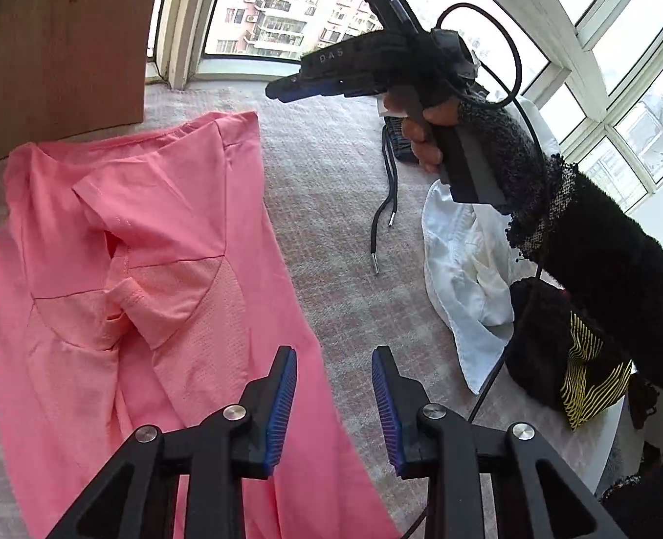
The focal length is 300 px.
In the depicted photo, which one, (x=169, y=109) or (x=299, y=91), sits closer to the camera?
(x=299, y=91)

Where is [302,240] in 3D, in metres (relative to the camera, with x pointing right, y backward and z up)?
(-0.024, -0.245, 0.024)

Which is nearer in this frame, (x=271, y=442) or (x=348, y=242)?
(x=271, y=442)

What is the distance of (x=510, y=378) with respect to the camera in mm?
257

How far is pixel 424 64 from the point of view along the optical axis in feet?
0.499

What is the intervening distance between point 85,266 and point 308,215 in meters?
0.188

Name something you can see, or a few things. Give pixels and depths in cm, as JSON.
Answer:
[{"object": "pink shirt", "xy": [144, 247], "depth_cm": 17.1}, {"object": "checked blanket", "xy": [340, 198], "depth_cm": 29.0}]

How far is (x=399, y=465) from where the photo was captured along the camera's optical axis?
0.064m

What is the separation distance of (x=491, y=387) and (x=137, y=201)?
1.124 ft

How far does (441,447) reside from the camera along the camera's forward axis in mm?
62

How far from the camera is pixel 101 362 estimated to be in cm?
13.0

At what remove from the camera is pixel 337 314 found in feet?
0.731

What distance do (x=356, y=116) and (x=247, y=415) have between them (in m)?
0.427

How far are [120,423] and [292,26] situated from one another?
20.63 inches

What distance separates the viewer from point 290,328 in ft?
0.651

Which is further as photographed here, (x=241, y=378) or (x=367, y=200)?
(x=367, y=200)

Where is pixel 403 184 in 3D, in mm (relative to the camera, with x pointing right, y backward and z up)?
(87, -348, 103)

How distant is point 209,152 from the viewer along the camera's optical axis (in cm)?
23.4
